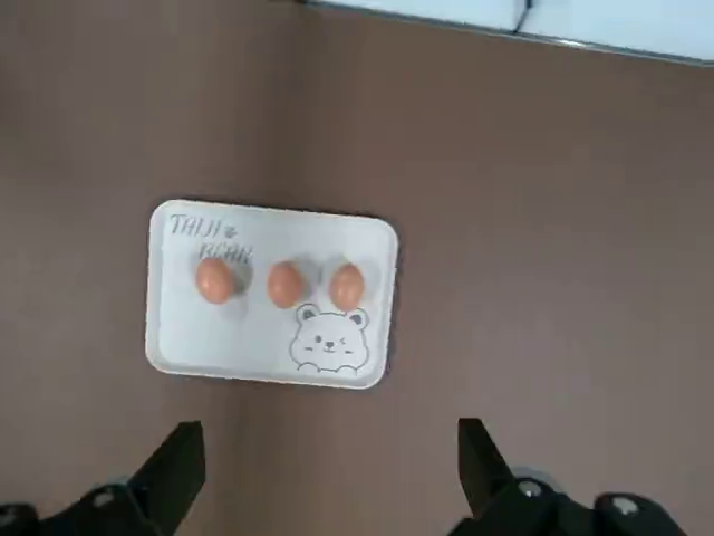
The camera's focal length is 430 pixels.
Along the approach vector, what's the offset from the TCP to the eggs seen at (286,284)?
around 370 mm
In the left-right direction, how far is the eggs seen at (286,284) from the fingers?
left: 80 mm
